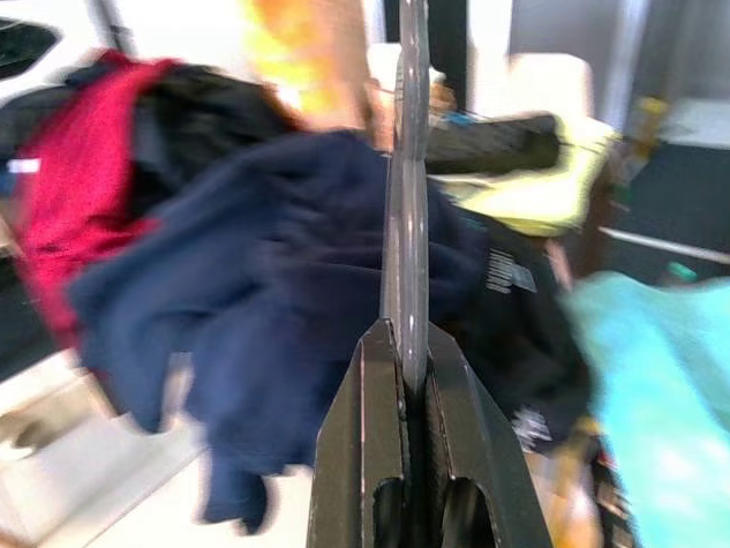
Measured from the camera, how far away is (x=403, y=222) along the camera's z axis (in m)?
0.088

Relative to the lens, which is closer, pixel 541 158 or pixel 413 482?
pixel 413 482

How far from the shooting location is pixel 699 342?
18.72 inches

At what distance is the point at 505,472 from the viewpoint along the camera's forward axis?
6.6 centimetres

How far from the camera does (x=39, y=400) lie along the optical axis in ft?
3.323

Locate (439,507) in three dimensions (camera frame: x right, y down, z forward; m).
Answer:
(0.010, 0.033, 0.066)

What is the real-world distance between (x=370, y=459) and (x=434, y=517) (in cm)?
1.3

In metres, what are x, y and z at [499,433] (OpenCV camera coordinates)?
(0.021, 0.024, 0.072)

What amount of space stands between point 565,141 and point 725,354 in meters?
0.431

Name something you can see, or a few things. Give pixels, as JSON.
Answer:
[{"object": "grey hanger", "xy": [406, 171]}]

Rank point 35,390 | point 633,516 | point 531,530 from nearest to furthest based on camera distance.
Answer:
point 531,530 → point 633,516 → point 35,390

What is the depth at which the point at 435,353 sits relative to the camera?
85 mm

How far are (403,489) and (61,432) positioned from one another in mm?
1303

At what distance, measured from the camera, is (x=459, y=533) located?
2.55 inches

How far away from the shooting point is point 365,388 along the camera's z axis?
7.7 centimetres

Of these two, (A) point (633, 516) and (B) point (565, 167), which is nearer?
(A) point (633, 516)

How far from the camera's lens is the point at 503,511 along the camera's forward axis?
0.200 ft
